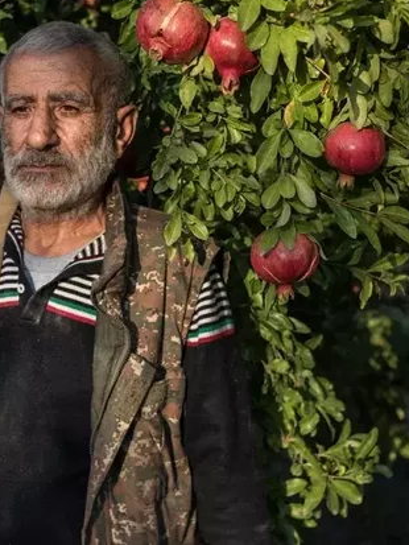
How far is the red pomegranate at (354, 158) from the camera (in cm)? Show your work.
Edges: (348, 121), (348, 186)
Physical span ≈ 12.0 cm
Apparent span = 186 − 121 = 65 px
Focal length ≈ 1180 px
Depth = focal length × physical span / apparent span = 1180 × 12.0 / 65 = 217.8 cm
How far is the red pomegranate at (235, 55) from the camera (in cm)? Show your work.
Edges: (218, 19), (246, 74)
Physical span ≈ 11.6 cm
Apparent span = √((246 − 218)² + (74 − 19)²) = 62 px
Depth = focal length × physical span / apparent span = 1180 × 11.6 / 62 = 220.8 cm
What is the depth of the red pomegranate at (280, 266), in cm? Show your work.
Edges: (249, 259), (320, 259)
Physical span ≈ 14.1 cm
Apparent span = 320 − 249 = 71 px
Depth = focal length × physical span / apparent span = 1180 × 14.1 / 71 = 234.3 cm
